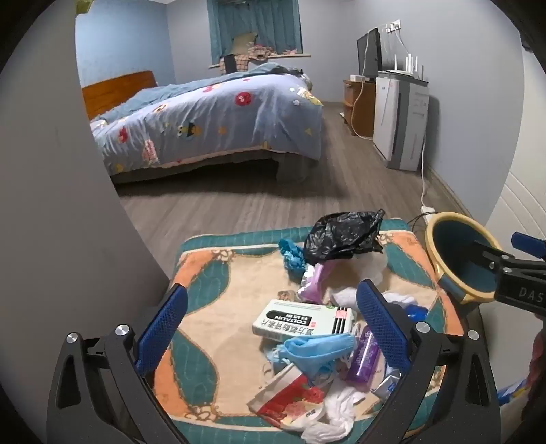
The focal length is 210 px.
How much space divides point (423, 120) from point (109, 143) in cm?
202.2

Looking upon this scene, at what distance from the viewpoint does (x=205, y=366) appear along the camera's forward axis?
24.8 cm

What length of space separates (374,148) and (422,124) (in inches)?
20.40

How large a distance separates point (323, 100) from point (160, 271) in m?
3.360

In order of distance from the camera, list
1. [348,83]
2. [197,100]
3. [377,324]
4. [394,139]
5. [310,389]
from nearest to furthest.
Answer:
[377,324] → [310,389] → [197,100] → [394,139] → [348,83]

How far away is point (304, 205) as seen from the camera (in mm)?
915

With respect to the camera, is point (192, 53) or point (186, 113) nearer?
point (186, 113)

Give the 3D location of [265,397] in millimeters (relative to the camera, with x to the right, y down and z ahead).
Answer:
(-9, 203, 187)

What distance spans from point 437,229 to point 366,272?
28.1 cm

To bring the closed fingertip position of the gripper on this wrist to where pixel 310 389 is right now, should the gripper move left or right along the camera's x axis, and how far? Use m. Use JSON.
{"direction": "right", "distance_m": 0.042}

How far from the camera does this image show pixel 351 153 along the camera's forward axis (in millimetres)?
1338

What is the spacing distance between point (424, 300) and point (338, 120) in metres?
2.293

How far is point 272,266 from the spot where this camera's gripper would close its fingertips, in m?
0.258

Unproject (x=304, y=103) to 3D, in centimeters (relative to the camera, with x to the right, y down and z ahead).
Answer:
(13.3, -51.6, 78.2)

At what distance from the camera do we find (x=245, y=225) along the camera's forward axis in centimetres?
84.6

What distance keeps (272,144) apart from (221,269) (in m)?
0.663

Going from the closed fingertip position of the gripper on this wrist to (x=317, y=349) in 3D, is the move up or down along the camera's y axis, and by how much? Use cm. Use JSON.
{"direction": "down", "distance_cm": 9.9}

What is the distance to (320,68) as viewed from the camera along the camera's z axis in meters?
2.504

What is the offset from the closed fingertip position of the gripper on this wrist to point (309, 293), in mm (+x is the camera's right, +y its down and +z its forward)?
(55, 71, 181)

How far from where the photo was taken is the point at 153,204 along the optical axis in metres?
1.053

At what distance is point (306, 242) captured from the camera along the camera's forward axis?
0.383 metres

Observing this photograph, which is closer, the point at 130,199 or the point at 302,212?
the point at 302,212

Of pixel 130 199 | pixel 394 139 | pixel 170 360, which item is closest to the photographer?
pixel 170 360

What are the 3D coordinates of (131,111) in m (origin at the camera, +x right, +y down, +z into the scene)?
(-1.208, -0.970, 1.292)

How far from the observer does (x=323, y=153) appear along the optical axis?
1345 millimetres

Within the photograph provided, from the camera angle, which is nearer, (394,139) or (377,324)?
(377,324)

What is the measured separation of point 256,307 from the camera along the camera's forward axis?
32.7 centimetres
